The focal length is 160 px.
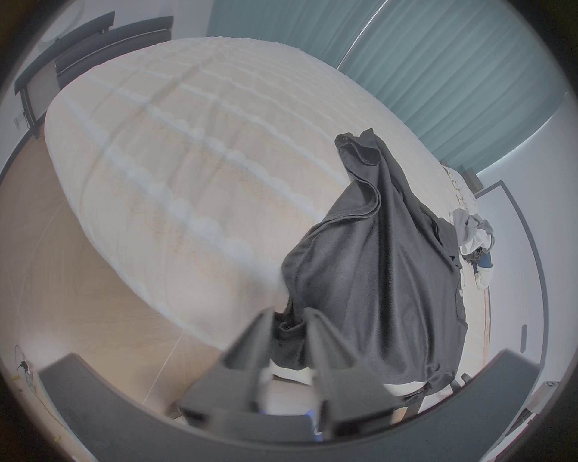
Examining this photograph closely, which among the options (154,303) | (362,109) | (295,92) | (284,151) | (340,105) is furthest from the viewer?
(362,109)

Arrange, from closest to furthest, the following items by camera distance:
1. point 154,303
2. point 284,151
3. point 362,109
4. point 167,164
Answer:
point 154,303 < point 167,164 < point 284,151 < point 362,109

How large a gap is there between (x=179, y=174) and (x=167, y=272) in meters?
0.084

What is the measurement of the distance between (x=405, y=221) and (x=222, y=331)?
281 mm

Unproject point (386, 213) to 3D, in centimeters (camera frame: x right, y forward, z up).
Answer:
(13.5, 19.3, 2.4)

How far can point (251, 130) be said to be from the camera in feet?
0.554

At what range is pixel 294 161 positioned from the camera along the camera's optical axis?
0.174 meters

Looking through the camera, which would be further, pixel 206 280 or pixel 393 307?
pixel 393 307

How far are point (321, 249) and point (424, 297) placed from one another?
0.197m

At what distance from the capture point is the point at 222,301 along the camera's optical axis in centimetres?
10.0

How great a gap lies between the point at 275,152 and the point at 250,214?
0.289 feet

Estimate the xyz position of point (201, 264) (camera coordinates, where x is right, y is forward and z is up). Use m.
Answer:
(-0.063, 0.104, -0.025)

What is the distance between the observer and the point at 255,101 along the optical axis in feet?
0.649

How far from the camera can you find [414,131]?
1058mm

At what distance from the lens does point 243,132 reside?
0.534 feet

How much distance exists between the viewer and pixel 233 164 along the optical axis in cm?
14.2

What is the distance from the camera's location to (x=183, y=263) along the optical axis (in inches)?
3.93

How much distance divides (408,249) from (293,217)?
18.3 centimetres

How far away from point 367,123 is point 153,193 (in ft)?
1.618

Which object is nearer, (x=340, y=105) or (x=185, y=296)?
(x=185, y=296)

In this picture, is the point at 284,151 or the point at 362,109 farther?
the point at 362,109

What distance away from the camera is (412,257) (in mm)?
192

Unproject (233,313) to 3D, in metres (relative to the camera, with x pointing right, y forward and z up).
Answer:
(-0.039, 0.100, -0.059)
